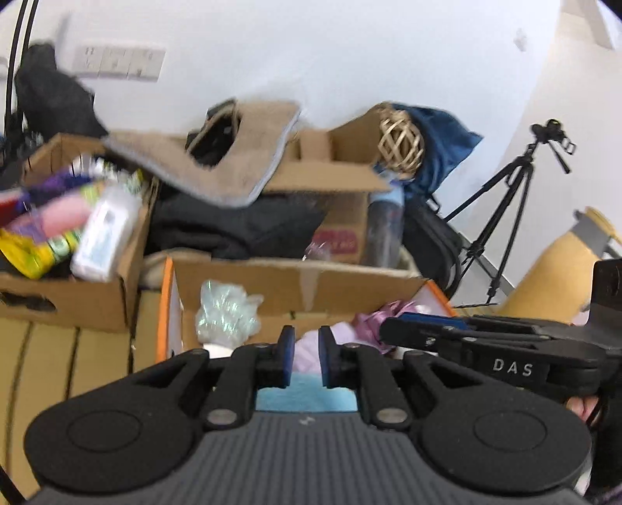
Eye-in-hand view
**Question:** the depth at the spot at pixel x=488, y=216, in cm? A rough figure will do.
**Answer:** 119 cm

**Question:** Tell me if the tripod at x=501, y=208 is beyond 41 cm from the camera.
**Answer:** yes

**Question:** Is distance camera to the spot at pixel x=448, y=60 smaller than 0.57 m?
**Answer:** no

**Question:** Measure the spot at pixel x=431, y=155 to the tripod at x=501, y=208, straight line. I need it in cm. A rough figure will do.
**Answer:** 40 cm

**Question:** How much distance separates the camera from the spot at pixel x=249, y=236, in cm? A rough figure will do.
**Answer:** 32 cm

